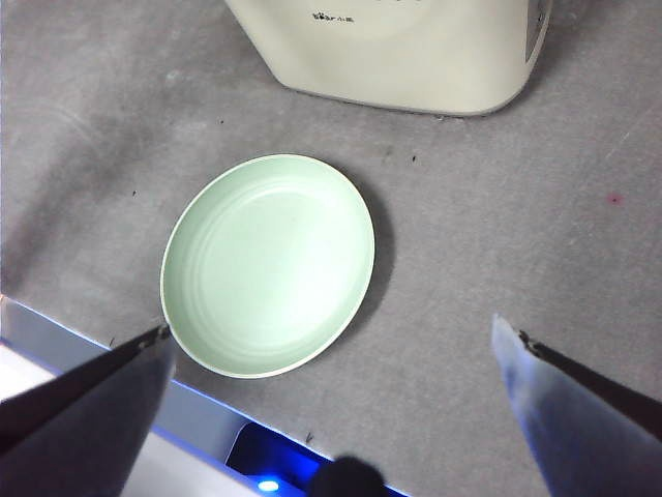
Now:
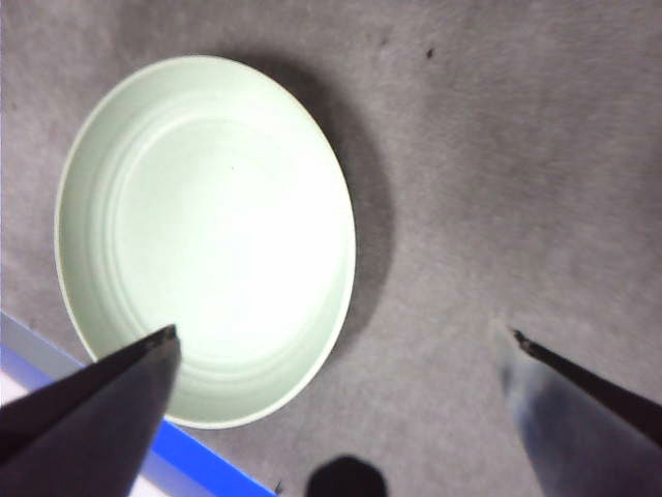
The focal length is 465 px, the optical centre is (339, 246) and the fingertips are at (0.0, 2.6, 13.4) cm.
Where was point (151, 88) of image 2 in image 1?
[247, 174]
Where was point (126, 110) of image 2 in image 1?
[226, 187]
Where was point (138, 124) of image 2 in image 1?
[232, 197]
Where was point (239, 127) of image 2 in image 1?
[300, 197]
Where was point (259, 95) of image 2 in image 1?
[317, 175]
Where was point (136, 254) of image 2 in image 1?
[215, 276]
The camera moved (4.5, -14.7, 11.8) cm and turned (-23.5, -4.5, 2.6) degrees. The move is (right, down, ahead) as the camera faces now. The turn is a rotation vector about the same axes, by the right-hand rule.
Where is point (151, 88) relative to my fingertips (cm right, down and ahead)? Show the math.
Match in image 1: (247, 174)
Lens distortion: small
Corrected for the turn = (247, 174) rotated by (23.5, 4.5, -2.6) degrees = (265, -41)
Parallax in y = -41 - 88 = -129 px
Pixels from centre = -41 - 246 = -287 px
Depth = (focal length * move down - pixels from centre * move ahead) / parallax = (465 * (-14.7) - (-287) * 11.8) / (-129) = (-6835.5 - (-3386.6)) / (-129) = -3448.9 / (-129) = 26.7 cm
Right of the camera = (x - centre x) * depth / focal length = (151 - 339) * 26.7 / 465 = -10.8 cm
Down from the camera = (y - centre y) * depth / focal length = (88 - 246) * 26.7 / 465 = -9.1 cm
Offset = (right, down, depth) - fingertips = (-10.8, -9.1, 26.7) - (0.0, 2.6, 13.4) = (-10.8, -11.7, 13.3) cm
Between the fingers? no
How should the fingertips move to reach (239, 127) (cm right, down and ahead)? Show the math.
Match in image 1: (300, 197)
Lens distortion: small
Corrected for the turn = (300, 197) rotated by (23.5, 4.5, -2.6) degrees = (327, -15)
Parallax in y = -15 - 127 = -142 px
Pixels from centre = -15 - 246 = -261 px
Depth = (focal length * move down - pixels from centre * move ahead) / parallax = (465 * (-14.7) - (-261) * 11.8) / (-142) = (-6835.5 - (-3079.8)) / (-142) = -3755.7 / (-142) = 26.4 cm
Right of the camera = (x - centre x) * depth / focal length = (239 - 339) * 26.4 / 465 = -5.7 cm
Down from the camera = (y - centre y) * depth / focal length = (127 - 246) * 26.4 / 465 = -6.8 cm
Offset = (right, down, depth) - fingertips = (-5.7, -6.8, 26.4) - (0.0, 2.6, 13.4) = (-5.7, -9.4, 13.0) cm
Between the fingers? no
